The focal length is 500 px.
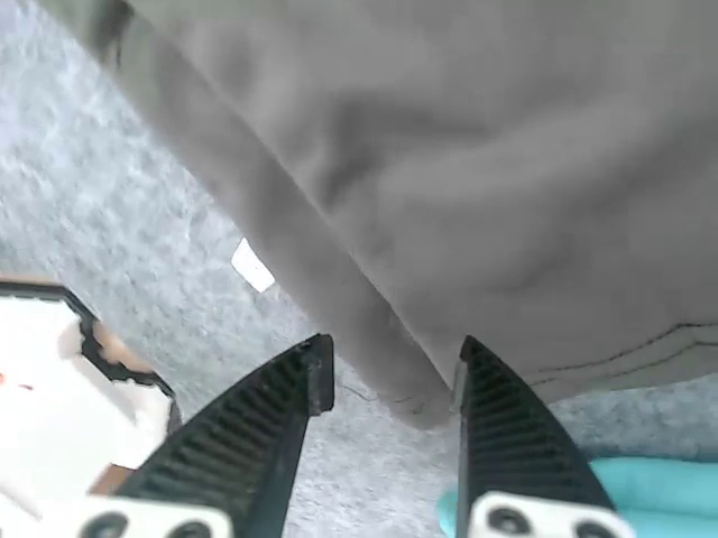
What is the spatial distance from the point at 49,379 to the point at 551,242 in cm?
21.9

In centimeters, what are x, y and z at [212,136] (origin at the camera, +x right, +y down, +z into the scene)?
(-4.5, -3.8, 14.6)

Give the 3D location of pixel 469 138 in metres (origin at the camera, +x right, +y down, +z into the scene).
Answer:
(0.024, -0.032, 0.124)

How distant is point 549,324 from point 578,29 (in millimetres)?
80

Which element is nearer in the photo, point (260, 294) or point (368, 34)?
point (368, 34)

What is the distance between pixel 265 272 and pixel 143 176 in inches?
1.94

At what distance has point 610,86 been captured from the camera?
0.109m

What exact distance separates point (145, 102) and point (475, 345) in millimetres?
115

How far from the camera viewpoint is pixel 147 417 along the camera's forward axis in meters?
0.239

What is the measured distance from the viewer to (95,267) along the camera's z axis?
0.649 ft

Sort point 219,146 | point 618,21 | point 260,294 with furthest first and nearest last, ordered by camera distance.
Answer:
1. point 260,294
2. point 219,146
3. point 618,21

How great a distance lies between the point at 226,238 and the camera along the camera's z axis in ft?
0.552

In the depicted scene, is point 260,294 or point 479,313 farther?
point 260,294

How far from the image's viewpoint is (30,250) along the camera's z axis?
0.670 feet

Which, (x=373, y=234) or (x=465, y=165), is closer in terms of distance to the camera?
(x=465, y=165)

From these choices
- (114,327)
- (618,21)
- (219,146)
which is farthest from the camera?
(114,327)

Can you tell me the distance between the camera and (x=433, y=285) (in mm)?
154

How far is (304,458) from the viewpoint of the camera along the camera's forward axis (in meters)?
0.232

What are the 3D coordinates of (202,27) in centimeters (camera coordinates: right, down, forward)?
(-4.2, -6.1, 12.8)

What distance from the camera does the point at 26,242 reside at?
202 mm

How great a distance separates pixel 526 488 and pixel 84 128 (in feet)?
0.522

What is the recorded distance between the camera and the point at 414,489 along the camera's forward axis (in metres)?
0.220
